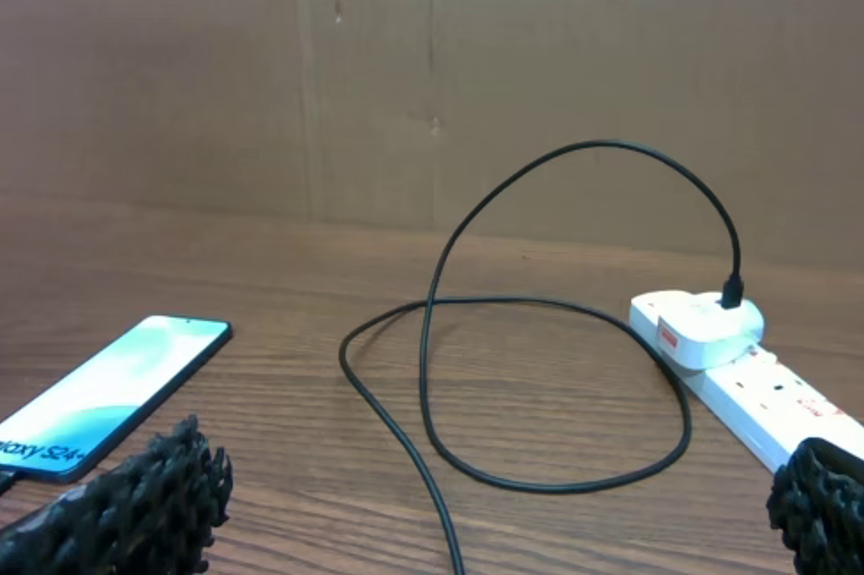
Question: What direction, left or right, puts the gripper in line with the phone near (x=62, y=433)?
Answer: left

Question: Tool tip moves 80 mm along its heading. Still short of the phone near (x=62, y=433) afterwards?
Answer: yes

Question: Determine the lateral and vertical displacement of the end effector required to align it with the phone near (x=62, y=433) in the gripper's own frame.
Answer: 273 mm left; 168 mm down

